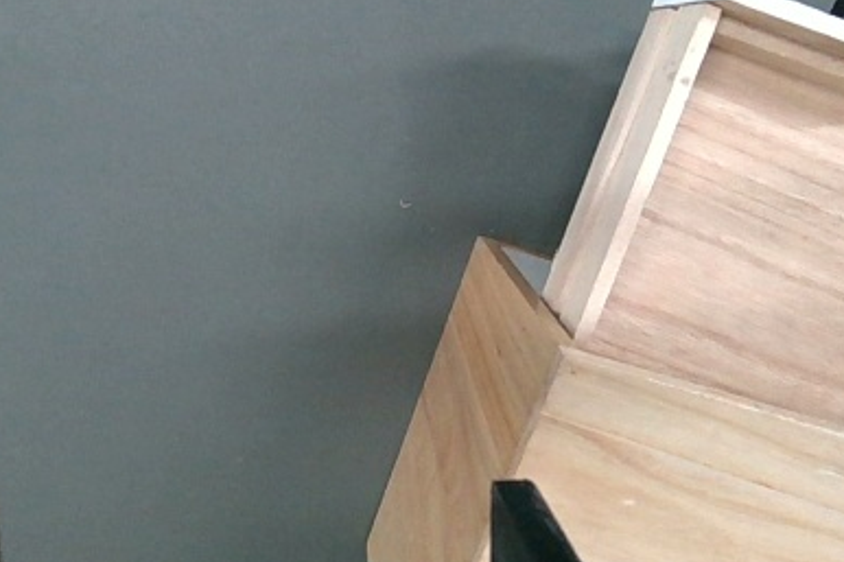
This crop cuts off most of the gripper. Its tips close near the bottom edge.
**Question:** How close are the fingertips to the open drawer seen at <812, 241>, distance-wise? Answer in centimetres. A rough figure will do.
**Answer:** 43 centimetres.

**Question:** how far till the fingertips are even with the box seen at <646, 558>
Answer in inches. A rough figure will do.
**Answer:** 9 inches.

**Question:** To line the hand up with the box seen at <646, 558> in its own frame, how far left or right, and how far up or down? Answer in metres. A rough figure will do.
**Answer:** Right by 0.18 metres and down by 0.12 metres.

